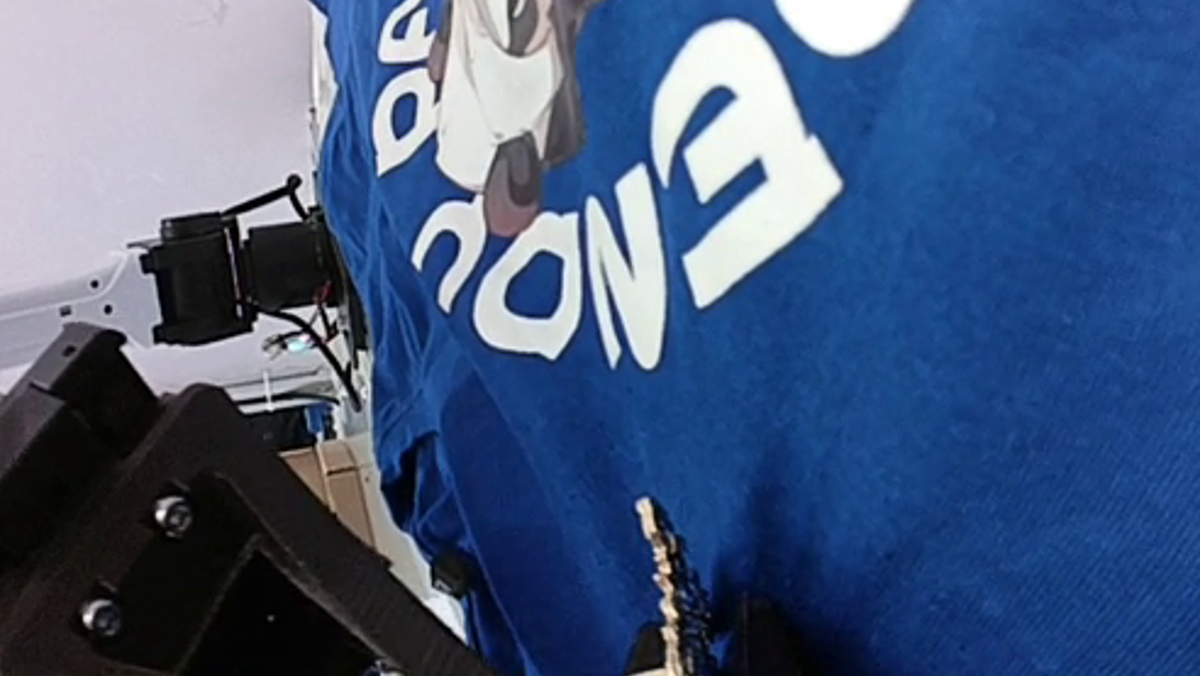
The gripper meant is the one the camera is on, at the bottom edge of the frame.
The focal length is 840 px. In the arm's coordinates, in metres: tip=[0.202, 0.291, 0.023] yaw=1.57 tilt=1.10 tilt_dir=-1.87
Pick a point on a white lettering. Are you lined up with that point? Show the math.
White lettering: pixel (759, 128)
Spot straight below the gripper: (780, 622)
Offset right in the image ≈ -0.010 m
Offset up in the image ≈ 0.062 m
Image right, in the arm's axes = (cos(yaw), sin(yaw)) = (cos(1.57), sin(1.57)) = (0.001, 1.000)
Image up, in the arm's axes = (-sin(yaw), cos(yaw)) = (-1.000, 0.001)
Move = offset right × image right + offset up × image up = -0.010 × (0.001, 1.000) + 0.062 × (-1.000, 0.001) = (-0.062, -0.010) m
New position = tip + move = (0.202, 0.291) + (-0.062, -0.010) = (0.140, 0.281) m
Length of the move = √((-0.062)² + (-0.010)²) = 0.063 m
Lined up (within 0.02 m)? 0.063 ≥ 0.02, so no
